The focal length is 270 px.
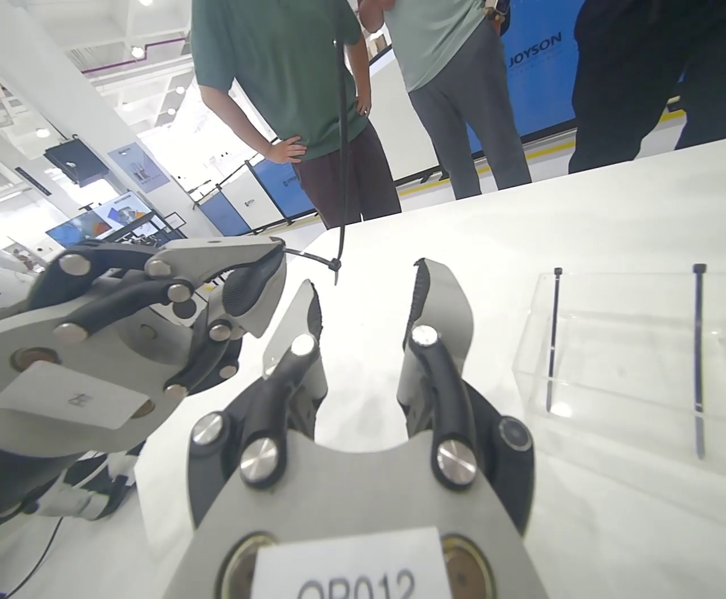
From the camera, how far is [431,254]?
0.370 metres

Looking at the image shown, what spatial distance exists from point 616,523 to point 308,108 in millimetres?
978

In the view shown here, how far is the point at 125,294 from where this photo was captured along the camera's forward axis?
0.097 metres

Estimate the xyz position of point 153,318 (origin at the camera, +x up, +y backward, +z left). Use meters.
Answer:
(-0.016, -0.123, 0.104)

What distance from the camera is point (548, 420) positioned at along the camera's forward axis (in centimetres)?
16.4

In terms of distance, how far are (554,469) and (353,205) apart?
96.1cm

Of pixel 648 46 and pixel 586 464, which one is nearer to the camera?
pixel 586 464

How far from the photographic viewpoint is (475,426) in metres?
0.065

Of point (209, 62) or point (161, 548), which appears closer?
point (161, 548)

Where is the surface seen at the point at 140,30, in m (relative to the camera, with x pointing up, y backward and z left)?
(2.991, -2.881, 2.662)

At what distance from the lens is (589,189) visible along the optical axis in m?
0.312

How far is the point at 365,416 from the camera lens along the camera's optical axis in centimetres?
22.7

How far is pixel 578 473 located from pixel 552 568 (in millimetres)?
46

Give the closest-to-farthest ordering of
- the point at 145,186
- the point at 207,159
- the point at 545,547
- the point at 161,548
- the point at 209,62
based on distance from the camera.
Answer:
the point at 545,547, the point at 161,548, the point at 209,62, the point at 145,186, the point at 207,159

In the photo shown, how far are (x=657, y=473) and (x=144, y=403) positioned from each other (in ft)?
0.809

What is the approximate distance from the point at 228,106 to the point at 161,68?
163.23 inches

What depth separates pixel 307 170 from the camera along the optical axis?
894 mm

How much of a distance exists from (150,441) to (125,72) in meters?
4.808

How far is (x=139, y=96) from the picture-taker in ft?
10.819

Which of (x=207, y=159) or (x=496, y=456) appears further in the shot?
(x=207, y=159)

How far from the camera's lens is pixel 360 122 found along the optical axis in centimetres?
87.8

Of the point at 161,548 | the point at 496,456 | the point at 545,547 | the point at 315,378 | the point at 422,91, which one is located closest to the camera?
the point at 496,456

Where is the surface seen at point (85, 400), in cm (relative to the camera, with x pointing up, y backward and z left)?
(-4.6, -10.0, 11.4)
